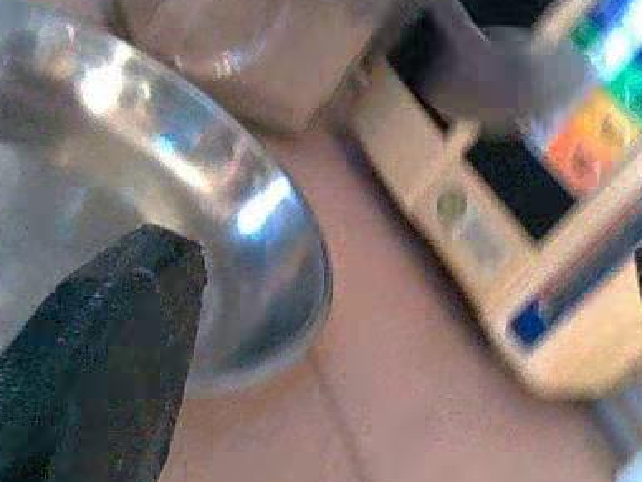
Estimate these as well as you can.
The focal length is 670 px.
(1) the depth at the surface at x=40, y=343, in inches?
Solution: 2.7 in
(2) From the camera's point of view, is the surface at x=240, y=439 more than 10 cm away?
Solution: yes
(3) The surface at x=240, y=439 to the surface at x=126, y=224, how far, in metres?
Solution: 0.089 m
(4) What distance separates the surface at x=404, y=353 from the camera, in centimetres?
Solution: 29.5 cm
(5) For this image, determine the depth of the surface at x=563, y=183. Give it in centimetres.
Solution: 29.8 cm
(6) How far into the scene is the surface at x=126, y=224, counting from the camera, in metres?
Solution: 0.246 m
